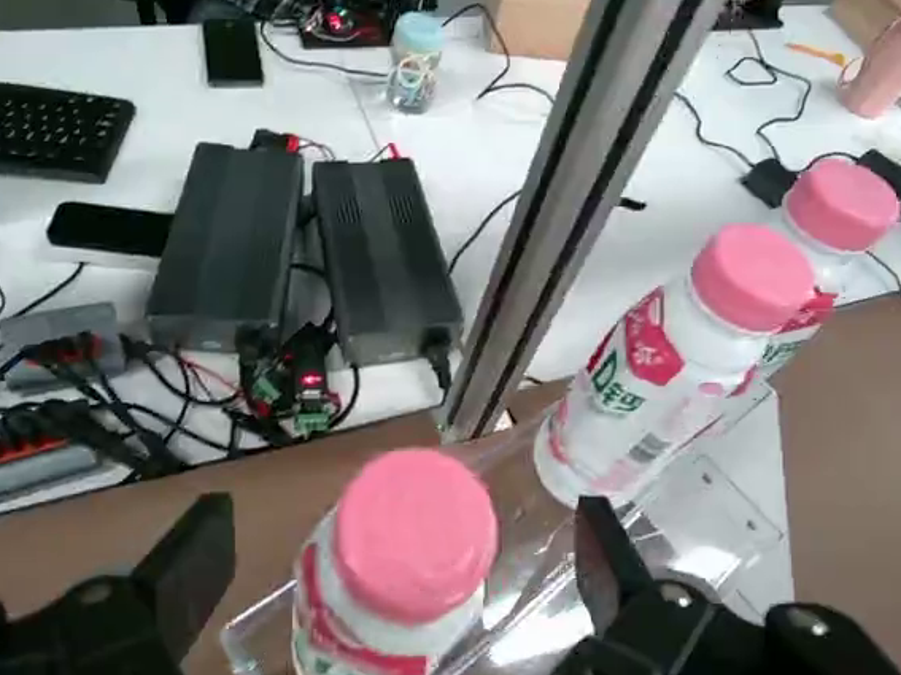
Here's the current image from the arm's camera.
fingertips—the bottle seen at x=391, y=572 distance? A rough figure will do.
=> Approximately 0.02 m.
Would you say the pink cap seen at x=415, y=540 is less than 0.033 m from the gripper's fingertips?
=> Yep.
